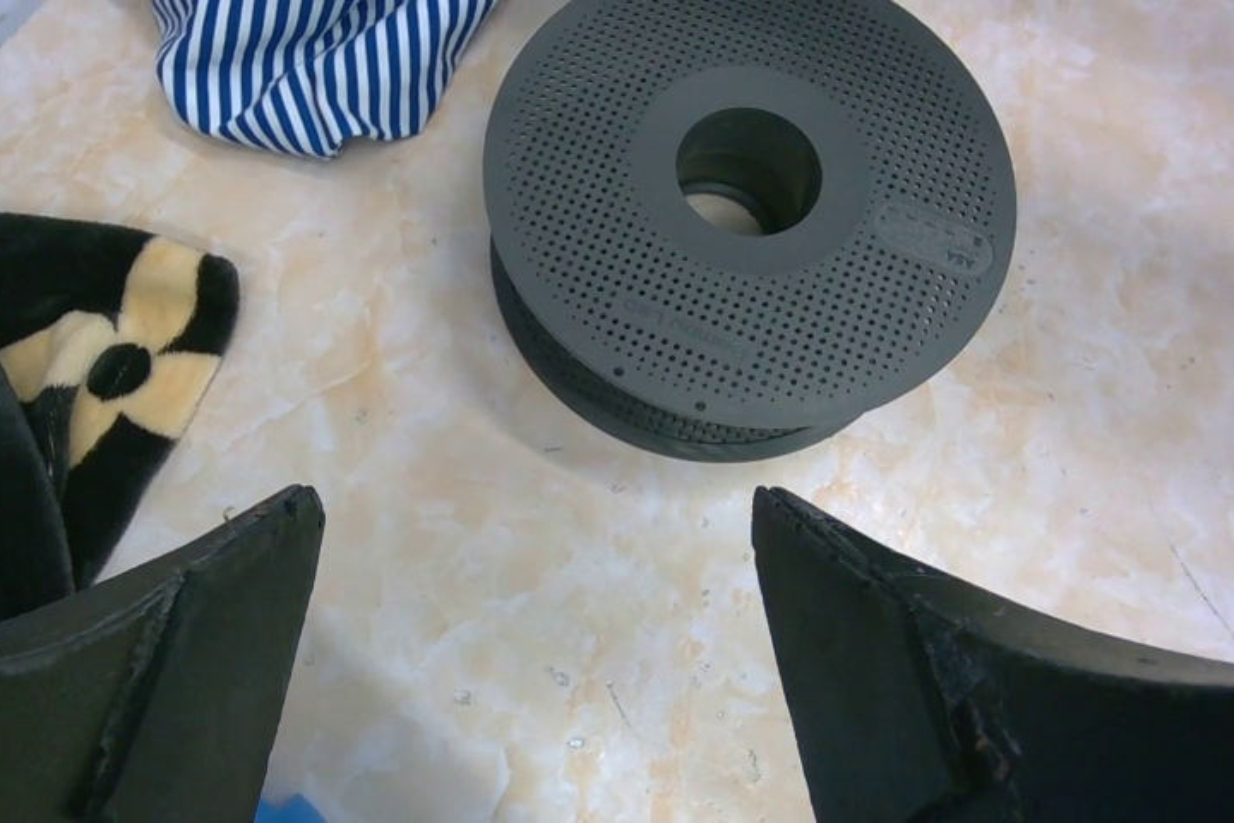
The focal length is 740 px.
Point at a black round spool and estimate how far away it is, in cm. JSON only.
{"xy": [722, 342], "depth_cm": 25.7}
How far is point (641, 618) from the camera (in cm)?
29.8
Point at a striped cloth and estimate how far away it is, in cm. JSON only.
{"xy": [293, 76], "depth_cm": 32.7}
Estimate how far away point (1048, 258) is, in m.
0.341
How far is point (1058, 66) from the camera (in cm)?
36.8
